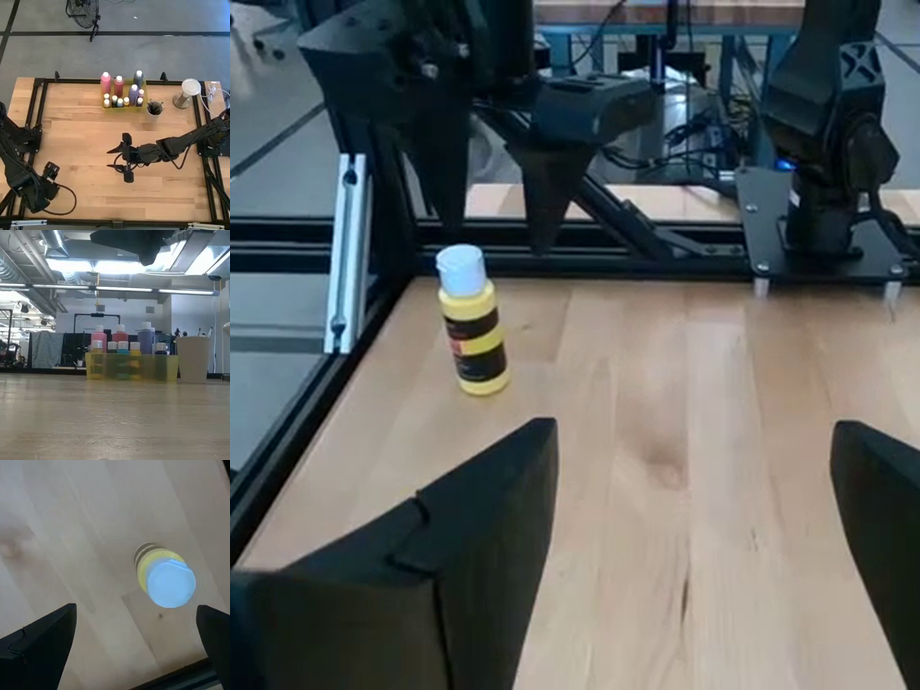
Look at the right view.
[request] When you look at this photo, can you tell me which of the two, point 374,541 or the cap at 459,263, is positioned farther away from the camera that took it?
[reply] The cap at 459,263, it's more distant.
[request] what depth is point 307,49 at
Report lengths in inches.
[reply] I'd say 10.5 in.
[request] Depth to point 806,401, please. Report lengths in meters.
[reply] About 0.399 m.
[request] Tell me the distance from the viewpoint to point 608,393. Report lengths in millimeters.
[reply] I'd say 422 mm.
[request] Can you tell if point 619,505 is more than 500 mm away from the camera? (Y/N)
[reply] N.
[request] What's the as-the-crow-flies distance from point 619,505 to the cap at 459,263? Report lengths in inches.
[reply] About 6.6 in apart.
